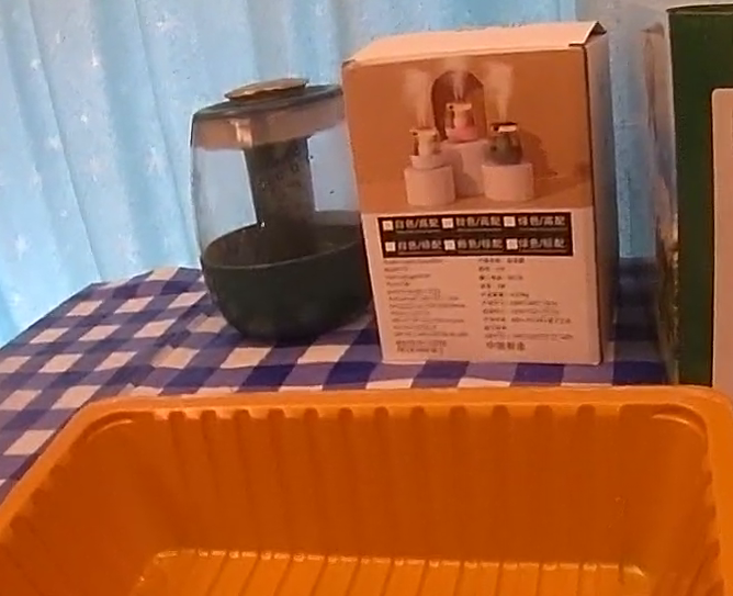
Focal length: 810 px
Camera-to-point x=295, y=20 range? 800 mm
What's the range from the camera to point x=12, y=205? 1206 mm
Please estimate how far point x=295, y=20 lies from point x=466, y=287. 452 mm
Point x=12, y=205 from point x=395, y=535, distance? 1084 mm
distance from camera to point x=144, y=66? 953 mm
